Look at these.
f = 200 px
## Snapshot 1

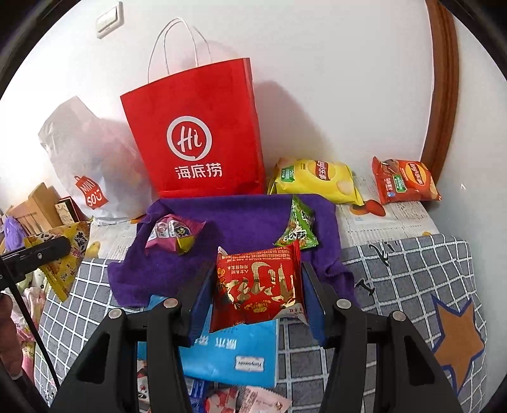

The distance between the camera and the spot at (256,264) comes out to 0.104 metres.
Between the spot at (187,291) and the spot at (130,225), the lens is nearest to the spot at (187,291).
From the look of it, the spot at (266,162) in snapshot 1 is 0.445 metres from the camera.
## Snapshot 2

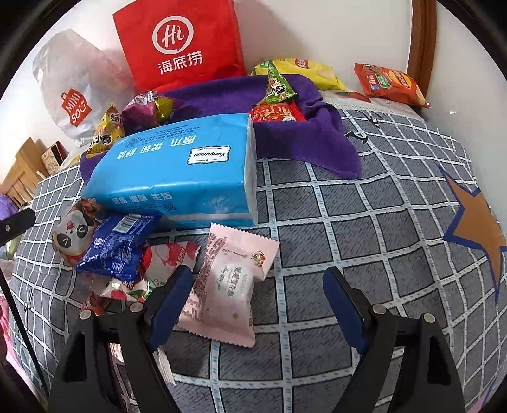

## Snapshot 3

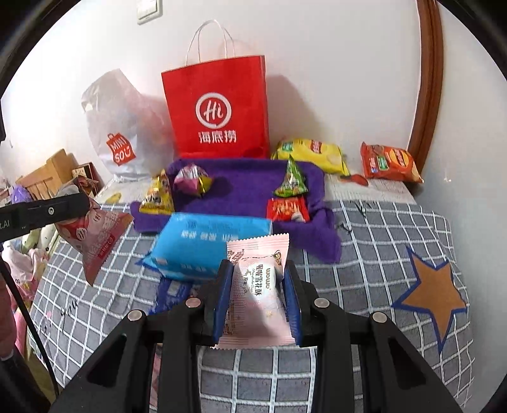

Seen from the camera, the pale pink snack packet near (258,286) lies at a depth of 0.103 metres.
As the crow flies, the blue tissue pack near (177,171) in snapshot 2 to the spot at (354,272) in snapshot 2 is 0.137 metres.
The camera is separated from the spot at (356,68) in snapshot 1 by 0.284 metres.
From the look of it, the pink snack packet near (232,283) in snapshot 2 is 0.111 metres from the camera.
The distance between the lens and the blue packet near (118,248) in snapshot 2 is 0.098 metres.
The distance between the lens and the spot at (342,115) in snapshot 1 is 0.362 metres.
